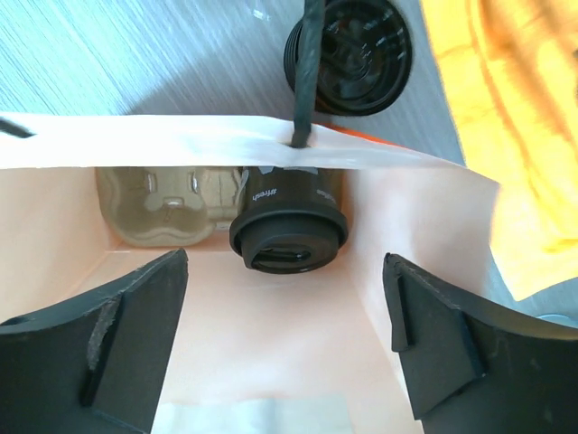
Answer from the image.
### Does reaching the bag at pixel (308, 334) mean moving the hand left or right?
right

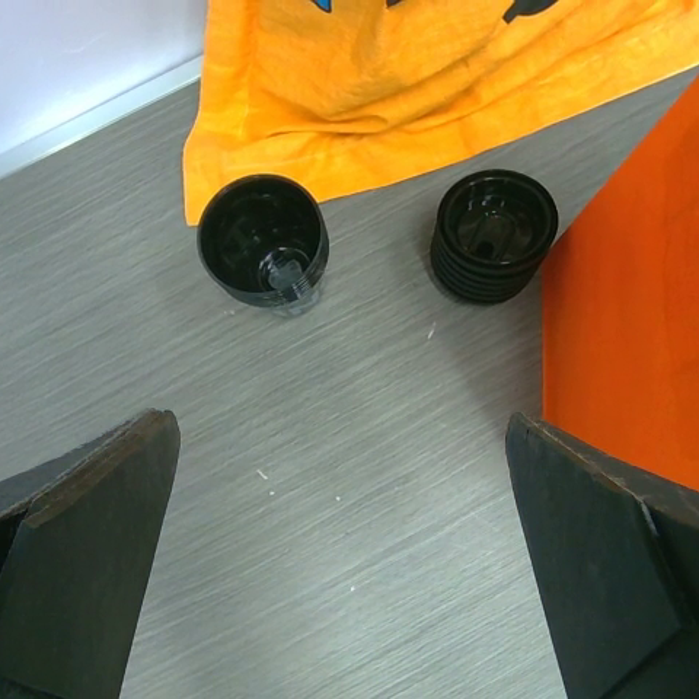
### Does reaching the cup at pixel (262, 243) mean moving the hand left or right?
left

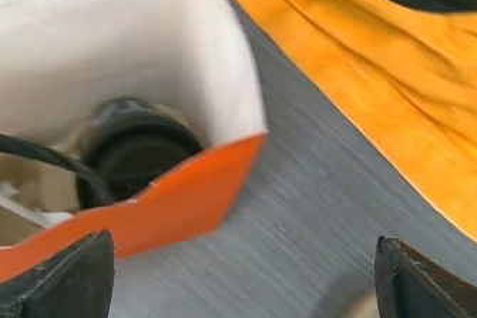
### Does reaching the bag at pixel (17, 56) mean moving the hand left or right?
left

